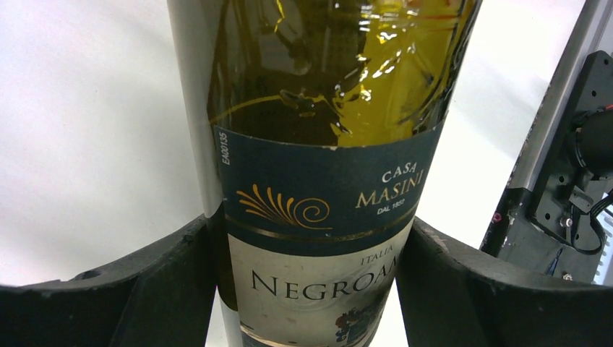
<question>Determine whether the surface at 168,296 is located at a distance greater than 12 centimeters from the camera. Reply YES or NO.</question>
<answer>NO.</answer>
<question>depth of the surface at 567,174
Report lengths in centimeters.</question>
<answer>30 centimeters.</answer>
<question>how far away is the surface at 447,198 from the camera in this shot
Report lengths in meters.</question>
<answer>0.27 meters.</answer>
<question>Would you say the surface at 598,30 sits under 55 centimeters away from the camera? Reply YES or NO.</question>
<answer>YES.</answer>
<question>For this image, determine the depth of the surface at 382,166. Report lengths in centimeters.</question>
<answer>8 centimeters.</answer>
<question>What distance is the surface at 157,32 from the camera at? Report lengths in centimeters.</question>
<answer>22 centimeters.</answer>
